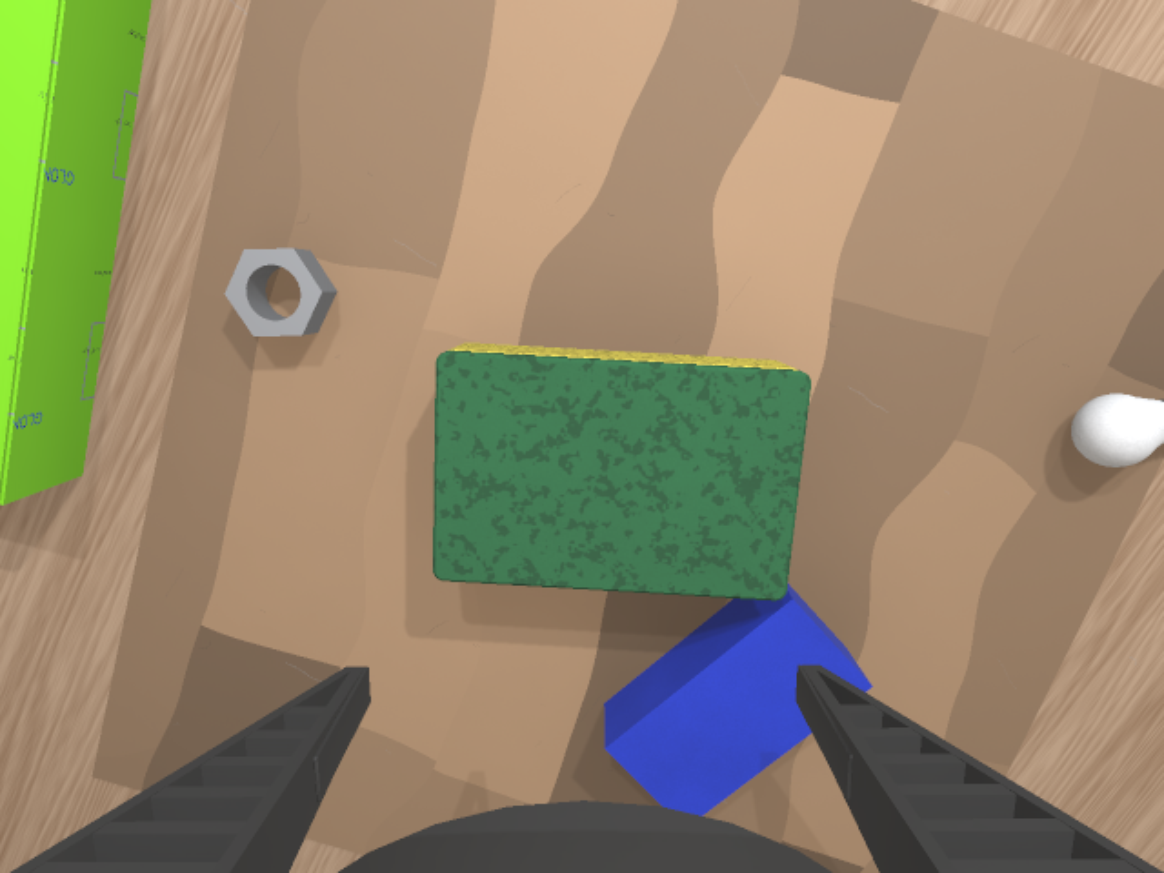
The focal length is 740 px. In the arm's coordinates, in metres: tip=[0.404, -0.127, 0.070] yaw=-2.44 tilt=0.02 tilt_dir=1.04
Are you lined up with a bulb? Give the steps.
Bulb: pixel (1119, 430)
Going straight down, the gripper lands at: (587, 562)
Offset right in the picture ≈ 0.157 m
Offset up in the picture ≈ 0.037 m
Picture right, in the arm's axes = (cos(yaw), sin(yaw)) = (cos(-2.44), sin(-2.44)) = (-0.764, -0.645)
Picture up, in the arm's axes = (-sin(yaw), cos(yaw)) = (0.645, -0.764)
Move = offset right × picture right + offset up × picture up = 0.157 × (-0.764, -0.645) + 0.037 × (0.645, -0.764) = (-0.096, -0.130) m
Target = tip + move = (0.404, -0.127) + (-0.096, -0.130) = (0.308, -0.257) m
Distance to move = √((-0.096)² + (-0.130)²) = 0.162 m
Lined up (within 0.02 m)? 0.162 ≥ 0.02, so no
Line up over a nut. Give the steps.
Nut: pixel (255, 295)
Going straight down, the gripper lands at: (587, 562)
Offset right in the picture ≈ -0.102 m
Offset up in the picture ≈ 0.076 m
Picture right, in the arm's axes = (cos(yaw), sin(yaw)) = (cos(-2.44), sin(-2.44)) = (-0.764, -0.645)
Picture up, in the arm's axes = (-sin(yaw), cos(yaw)) = (0.645, -0.764)
Move = offset right × picture right + offset up × picture up = -0.102 × (-0.764, -0.645) + 0.076 × (0.645, -0.764) = (0.127, 0.008) m
Target = tip + move = (0.404, -0.127) + (0.127, 0.008) = (0.531, -0.119) m
Distance to move = √(0.127² + 0.008²) = 0.127 m
Lined up to begin with (within 0.02 m)? 0.127 ≥ 0.02, so no
